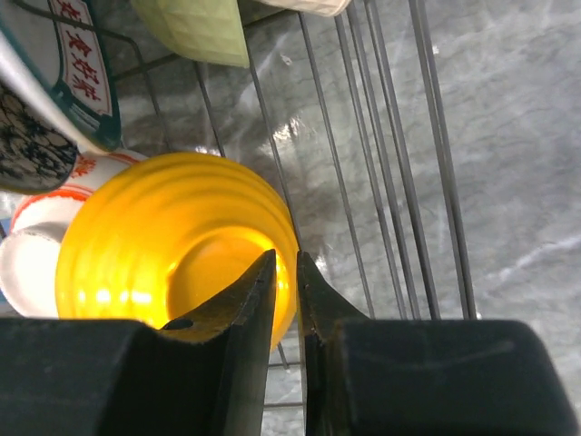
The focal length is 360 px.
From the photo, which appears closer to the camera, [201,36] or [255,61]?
[201,36]

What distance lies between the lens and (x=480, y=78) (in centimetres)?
17.9

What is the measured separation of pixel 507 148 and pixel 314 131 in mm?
102

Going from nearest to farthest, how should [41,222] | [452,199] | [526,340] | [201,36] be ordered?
1. [526,340]
2. [201,36]
3. [41,222]
4. [452,199]

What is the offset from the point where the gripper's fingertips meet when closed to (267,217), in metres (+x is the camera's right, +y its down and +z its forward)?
(-0.009, -0.018, 0.016)

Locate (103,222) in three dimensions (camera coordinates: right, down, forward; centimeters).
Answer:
(-7.9, 0.3, 14.4)

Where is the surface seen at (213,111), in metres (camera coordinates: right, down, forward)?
(-0.050, -0.063, 0.214)

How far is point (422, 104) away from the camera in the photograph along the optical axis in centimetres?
18.8

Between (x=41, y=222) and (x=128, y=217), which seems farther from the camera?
(x=41, y=222)

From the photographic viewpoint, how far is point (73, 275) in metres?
0.141

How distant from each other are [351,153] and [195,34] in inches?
4.24

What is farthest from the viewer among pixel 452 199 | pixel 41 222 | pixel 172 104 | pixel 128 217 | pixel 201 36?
pixel 172 104

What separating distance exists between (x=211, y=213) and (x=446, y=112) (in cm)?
13.1

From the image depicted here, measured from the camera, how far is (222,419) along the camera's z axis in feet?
0.218

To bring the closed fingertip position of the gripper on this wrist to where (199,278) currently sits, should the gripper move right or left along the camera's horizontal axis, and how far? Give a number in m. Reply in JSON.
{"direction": "left", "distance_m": 0.034}

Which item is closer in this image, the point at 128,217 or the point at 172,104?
the point at 128,217

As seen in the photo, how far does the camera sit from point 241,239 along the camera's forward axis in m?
0.150

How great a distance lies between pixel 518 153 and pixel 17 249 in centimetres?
25.2

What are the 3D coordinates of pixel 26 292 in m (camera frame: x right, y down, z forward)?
(-0.131, 0.037, 0.171)

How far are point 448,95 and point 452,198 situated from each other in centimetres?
5.5

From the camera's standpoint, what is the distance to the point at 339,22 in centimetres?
18.7

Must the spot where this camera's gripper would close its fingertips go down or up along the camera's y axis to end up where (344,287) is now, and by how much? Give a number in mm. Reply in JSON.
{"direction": "down", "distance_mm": 26}

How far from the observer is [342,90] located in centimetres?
19.5

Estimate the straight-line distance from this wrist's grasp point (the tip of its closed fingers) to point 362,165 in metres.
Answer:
0.083

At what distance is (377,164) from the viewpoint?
7.92 inches

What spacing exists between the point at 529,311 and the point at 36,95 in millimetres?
244

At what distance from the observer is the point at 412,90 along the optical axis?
18.8cm
